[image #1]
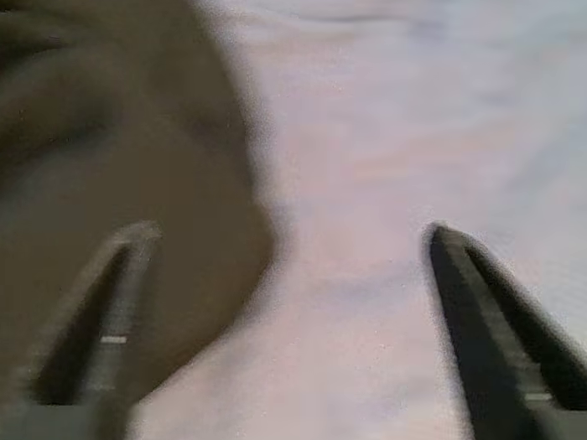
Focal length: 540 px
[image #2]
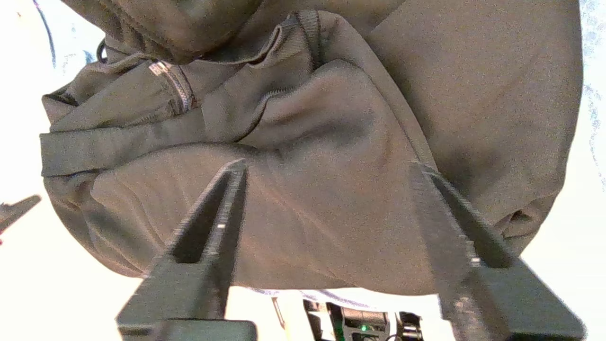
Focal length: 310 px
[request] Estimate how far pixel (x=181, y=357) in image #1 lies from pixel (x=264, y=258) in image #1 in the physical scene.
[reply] Roughly 72 millimeters.
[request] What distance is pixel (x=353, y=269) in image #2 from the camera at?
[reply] Roughly 257 millimeters.
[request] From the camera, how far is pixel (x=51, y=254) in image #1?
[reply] Roughly 246 millimeters.
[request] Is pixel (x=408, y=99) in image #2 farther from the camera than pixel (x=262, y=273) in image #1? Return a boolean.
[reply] False
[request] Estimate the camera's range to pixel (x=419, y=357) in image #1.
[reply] Roughly 337 millimeters.
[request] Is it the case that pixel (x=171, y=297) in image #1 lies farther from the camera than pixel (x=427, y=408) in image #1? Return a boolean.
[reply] False
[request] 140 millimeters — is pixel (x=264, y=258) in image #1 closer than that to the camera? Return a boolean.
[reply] False
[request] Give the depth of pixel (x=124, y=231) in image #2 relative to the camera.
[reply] Roughly 380 millimeters.
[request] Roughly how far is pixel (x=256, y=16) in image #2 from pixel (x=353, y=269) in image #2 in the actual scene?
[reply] Roughly 246 millimeters.
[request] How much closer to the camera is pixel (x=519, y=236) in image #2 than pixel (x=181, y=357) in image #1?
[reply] 44 millimeters.
